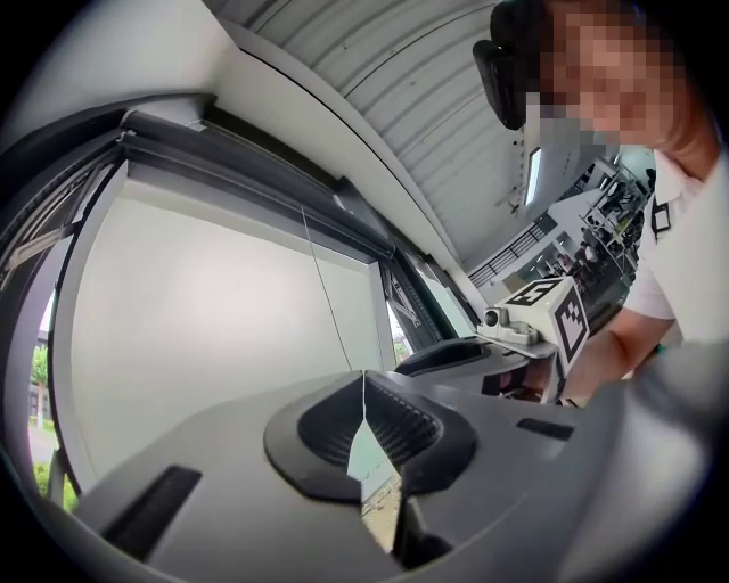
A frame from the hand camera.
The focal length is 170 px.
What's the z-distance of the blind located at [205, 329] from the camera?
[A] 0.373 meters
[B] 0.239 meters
[B] 0.239 meters
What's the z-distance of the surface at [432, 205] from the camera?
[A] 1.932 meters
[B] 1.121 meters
[A] 1.932 meters
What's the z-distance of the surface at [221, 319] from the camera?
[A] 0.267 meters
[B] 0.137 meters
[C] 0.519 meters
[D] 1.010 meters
[A] 0.267 meters
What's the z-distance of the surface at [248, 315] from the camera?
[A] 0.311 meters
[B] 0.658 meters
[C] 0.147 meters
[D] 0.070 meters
[A] 0.311 meters
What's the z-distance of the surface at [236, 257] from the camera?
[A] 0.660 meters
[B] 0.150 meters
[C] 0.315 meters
[C] 0.315 meters
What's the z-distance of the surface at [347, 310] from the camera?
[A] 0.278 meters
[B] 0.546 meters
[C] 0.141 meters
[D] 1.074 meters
[B] 0.546 meters
